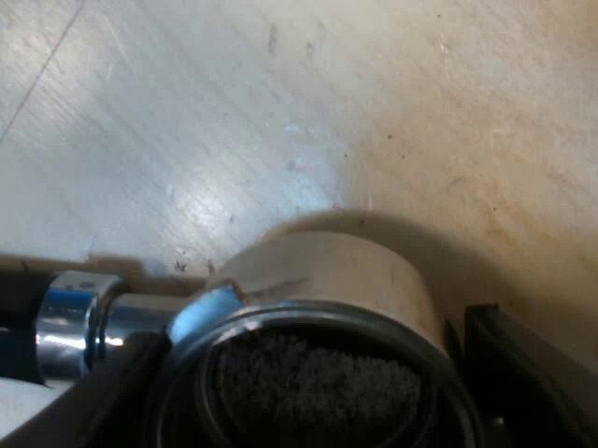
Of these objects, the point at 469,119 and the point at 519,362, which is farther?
the point at 469,119

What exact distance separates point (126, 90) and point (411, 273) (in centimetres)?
7.7

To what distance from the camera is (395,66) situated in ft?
0.407

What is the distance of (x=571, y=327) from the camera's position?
0.128 metres

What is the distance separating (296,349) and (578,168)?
71mm

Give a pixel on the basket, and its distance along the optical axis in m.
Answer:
(318,280), 0.097 m

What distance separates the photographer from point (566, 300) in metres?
0.127

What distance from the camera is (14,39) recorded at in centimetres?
13.4

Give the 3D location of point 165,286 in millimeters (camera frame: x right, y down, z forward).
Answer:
(-34, 13, 139)

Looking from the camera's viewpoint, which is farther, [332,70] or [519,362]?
[332,70]

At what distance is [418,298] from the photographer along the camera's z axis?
104 millimetres

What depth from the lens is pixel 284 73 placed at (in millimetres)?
127

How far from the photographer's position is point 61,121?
13.6cm

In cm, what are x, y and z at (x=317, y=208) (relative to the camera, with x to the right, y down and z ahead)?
(0.2, -0.6, 13.1)

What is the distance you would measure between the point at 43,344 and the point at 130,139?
0.049m

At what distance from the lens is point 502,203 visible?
12.6 cm
